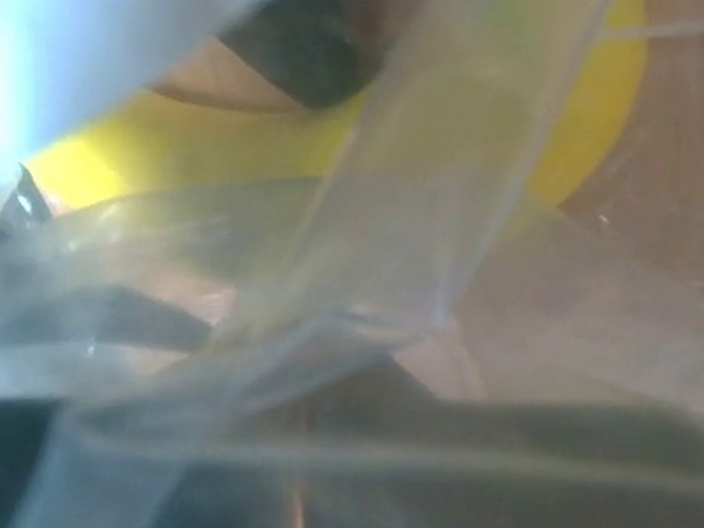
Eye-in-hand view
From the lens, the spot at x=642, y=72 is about 10.8 cm away.
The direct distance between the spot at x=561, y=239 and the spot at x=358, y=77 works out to 5.1 cm.
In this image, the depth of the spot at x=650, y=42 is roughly 10.4 cm.
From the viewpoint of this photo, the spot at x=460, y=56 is 12.5 cm away.
